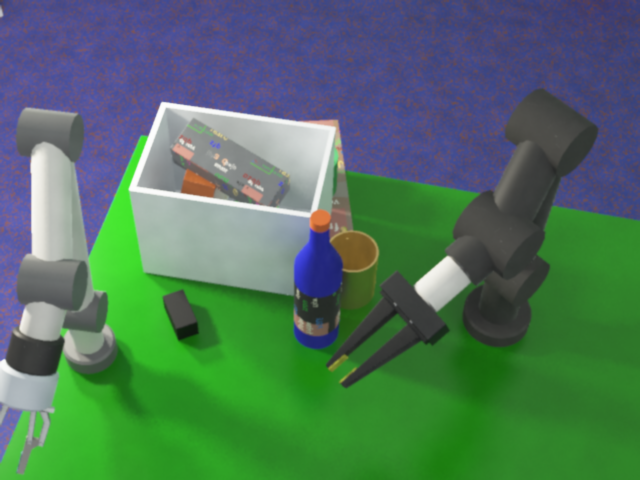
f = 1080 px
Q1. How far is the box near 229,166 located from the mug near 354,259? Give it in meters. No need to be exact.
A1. 0.3 metres

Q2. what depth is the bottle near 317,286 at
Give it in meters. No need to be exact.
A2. 1.7 metres

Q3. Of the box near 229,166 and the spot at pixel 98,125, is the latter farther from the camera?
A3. yes

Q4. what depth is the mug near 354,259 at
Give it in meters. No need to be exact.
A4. 1.9 metres

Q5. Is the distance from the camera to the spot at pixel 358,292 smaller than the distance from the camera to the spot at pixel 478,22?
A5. yes

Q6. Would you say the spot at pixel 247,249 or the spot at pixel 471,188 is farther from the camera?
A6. the spot at pixel 471,188

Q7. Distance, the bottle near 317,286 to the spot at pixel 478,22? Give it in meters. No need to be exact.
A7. 2.3 metres

